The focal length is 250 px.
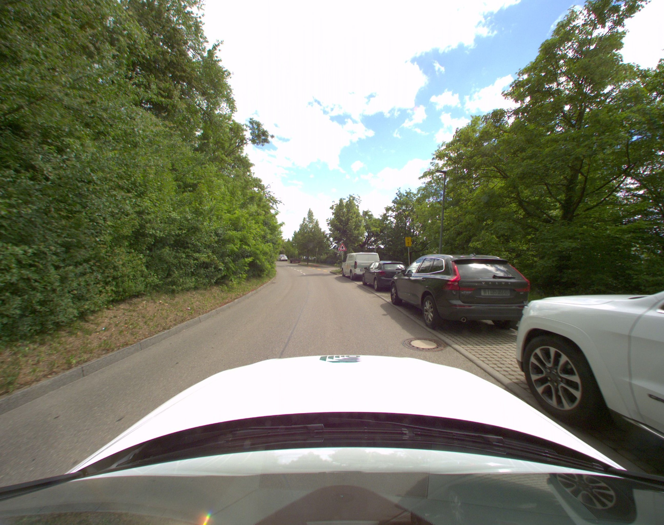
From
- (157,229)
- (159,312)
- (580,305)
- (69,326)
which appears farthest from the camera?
(157,229)

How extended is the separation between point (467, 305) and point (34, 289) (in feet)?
22.9

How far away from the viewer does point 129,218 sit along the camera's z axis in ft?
19.8

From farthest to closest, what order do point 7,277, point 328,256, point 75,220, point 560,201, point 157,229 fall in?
1. point 328,256
2. point 560,201
3. point 157,229
4. point 75,220
5. point 7,277

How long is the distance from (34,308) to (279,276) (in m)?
19.1

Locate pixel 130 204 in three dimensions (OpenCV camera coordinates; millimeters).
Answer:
(-4634, -1240, 5582)

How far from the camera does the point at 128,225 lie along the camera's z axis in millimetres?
5227

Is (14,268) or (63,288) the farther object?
(63,288)

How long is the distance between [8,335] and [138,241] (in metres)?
2.98

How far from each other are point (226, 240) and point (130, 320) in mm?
5030

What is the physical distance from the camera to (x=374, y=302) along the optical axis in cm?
892

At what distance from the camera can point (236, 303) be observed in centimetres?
912

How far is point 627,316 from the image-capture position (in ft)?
5.94

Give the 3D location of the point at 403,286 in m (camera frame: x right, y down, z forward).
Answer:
(1.95, 0.75, 7.30)

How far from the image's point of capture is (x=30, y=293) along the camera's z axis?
11.6ft

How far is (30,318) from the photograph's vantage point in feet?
11.6

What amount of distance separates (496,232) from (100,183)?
35.7 feet

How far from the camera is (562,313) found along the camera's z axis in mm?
2303

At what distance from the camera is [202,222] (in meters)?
7.11

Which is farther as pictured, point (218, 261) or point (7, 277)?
point (218, 261)

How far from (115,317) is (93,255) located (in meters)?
1.27

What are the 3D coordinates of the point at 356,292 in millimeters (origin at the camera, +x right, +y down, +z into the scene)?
(909, 1443, 11458)

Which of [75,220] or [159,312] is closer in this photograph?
[75,220]
